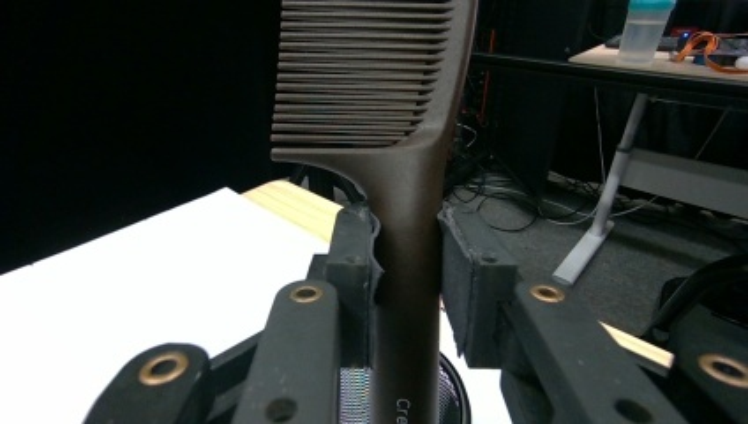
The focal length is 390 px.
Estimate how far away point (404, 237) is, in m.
0.096
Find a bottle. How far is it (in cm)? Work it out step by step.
Position in the image: (644, 30)
Edge pixels: (623, 27), (662, 35)
Span in pixels = √((662 − 623)² + (35 − 27)²) = 40 px
Real span ≈ 8.8 cm
Depth = focal length × real span ÷ span in pixels = 390 × 8.8 ÷ 40 = 85.8 cm
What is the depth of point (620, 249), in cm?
148.6
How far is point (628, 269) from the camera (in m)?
1.387
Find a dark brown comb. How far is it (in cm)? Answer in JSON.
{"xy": [401, 113], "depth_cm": 9.7}
